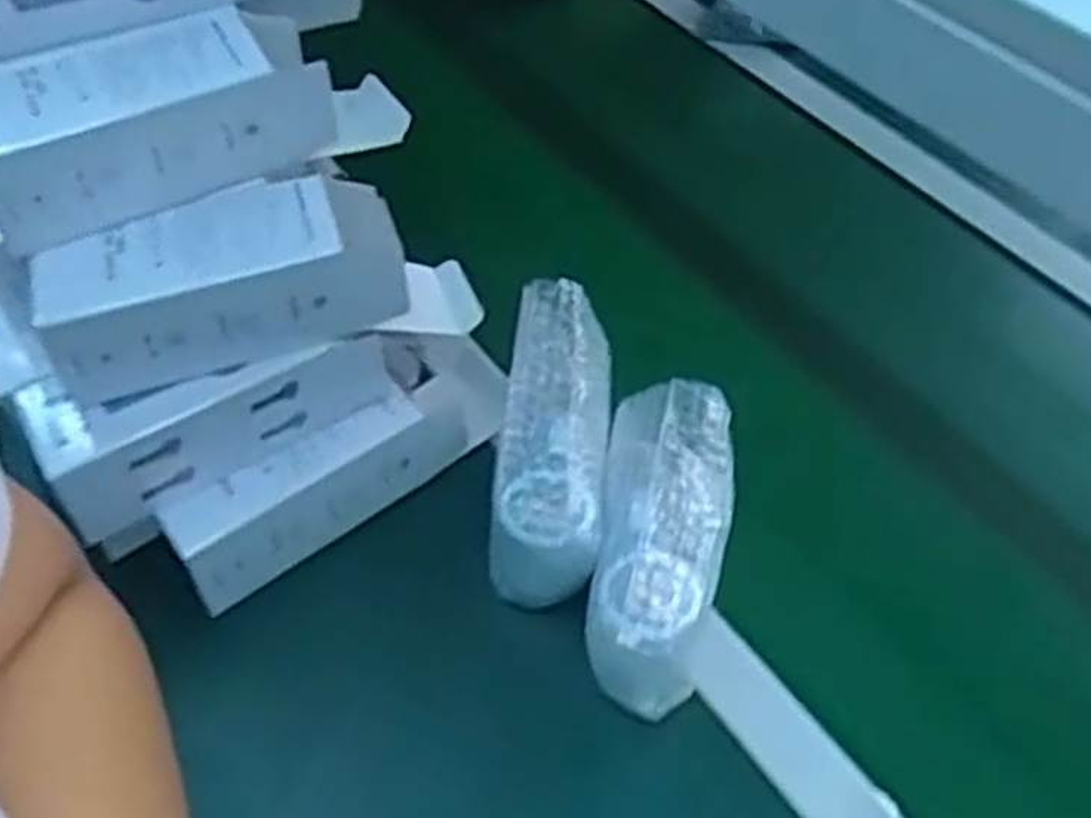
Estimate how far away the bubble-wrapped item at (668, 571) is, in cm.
70.9
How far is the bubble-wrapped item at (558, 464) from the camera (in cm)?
73.5
